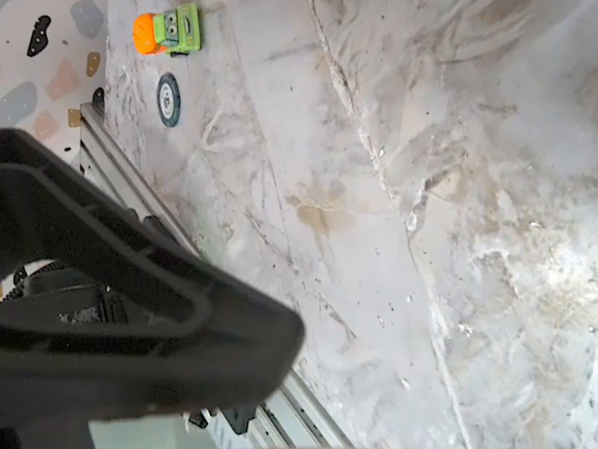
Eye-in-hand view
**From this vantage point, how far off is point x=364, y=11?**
approximately 304 mm

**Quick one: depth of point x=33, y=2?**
approximately 629 mm

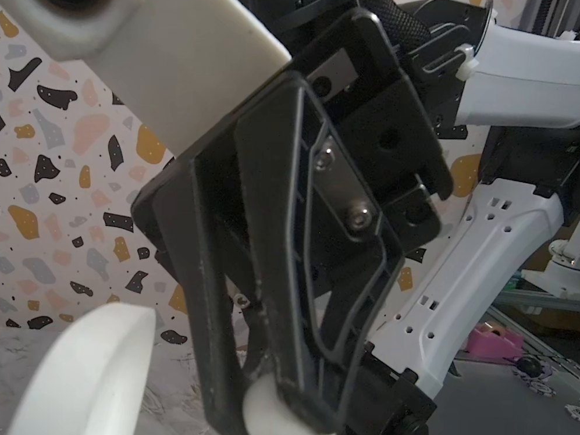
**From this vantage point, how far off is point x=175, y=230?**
approximately 113 mm

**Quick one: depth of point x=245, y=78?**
approximately 131 mm

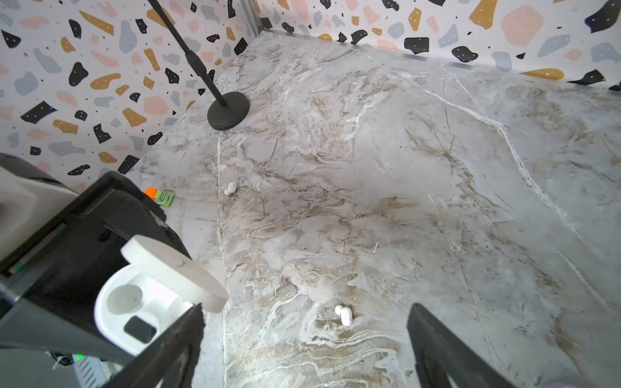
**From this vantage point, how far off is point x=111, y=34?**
approximately 504 mm

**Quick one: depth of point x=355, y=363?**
approximately 279 mm

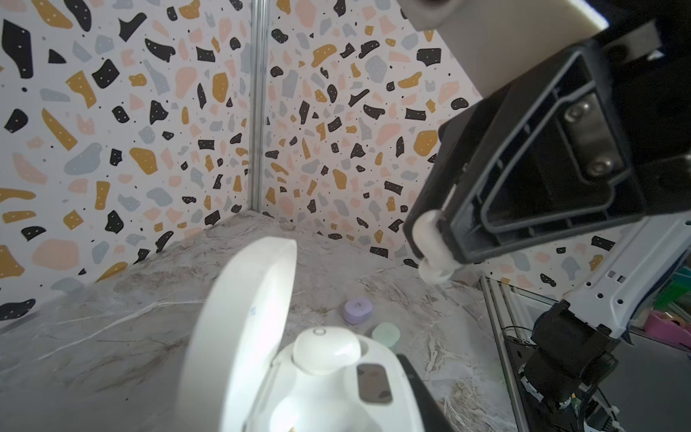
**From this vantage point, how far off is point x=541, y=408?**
approximately 397 mm

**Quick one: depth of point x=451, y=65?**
approximately 636 mm

